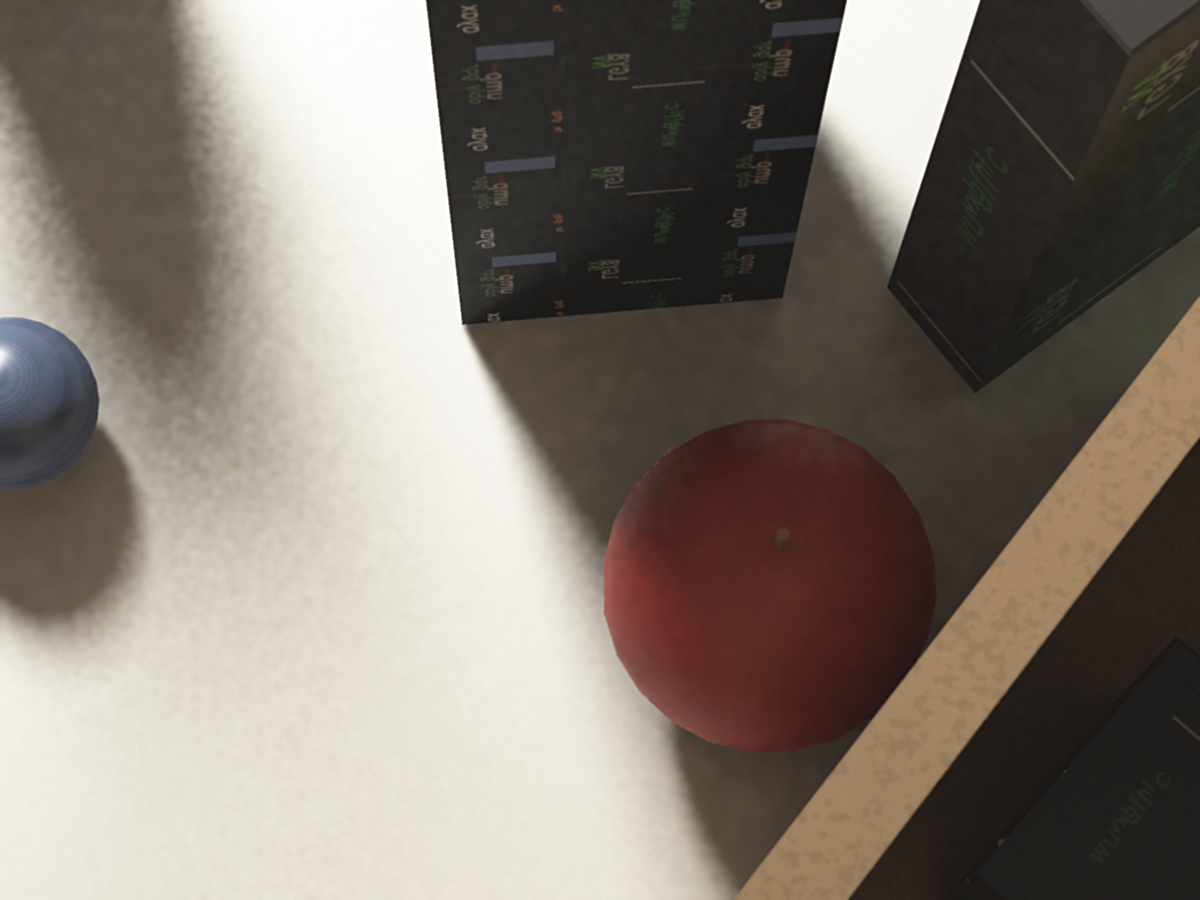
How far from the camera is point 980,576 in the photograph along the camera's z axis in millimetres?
654

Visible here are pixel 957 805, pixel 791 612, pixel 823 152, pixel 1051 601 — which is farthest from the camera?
pixel 823 152

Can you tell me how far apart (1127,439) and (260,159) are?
1.005 feet

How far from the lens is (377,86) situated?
688mm

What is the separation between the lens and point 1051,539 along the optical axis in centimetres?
42.9

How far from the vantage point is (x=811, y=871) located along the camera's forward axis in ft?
1.358

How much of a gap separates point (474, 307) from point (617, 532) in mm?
79

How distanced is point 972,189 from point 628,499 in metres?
0.102

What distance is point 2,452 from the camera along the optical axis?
2.054 feet

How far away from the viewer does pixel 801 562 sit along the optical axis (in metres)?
0.584

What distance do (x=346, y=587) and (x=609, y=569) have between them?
0.246 feet

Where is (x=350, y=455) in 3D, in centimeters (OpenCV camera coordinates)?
(-5.9, 0.1, 66.1)

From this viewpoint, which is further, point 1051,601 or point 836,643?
point 836,643

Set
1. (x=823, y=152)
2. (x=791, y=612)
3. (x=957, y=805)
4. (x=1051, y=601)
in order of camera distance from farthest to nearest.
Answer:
(x=823, y=152)
(x=957, y=805)
(x=791, y=612)
(x=1051, y=601)

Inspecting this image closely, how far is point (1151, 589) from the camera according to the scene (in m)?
0.650

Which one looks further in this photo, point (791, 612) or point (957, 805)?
point (957, 805)

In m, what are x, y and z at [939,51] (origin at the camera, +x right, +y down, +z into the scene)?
(0.084, -0.099, 0.692)

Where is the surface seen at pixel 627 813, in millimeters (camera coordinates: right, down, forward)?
(6, 83, 637)

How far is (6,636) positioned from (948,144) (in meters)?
0.246

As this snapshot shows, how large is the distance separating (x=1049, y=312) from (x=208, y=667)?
0.211 metres

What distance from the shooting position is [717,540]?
587 mm

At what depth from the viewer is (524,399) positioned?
0.665 m
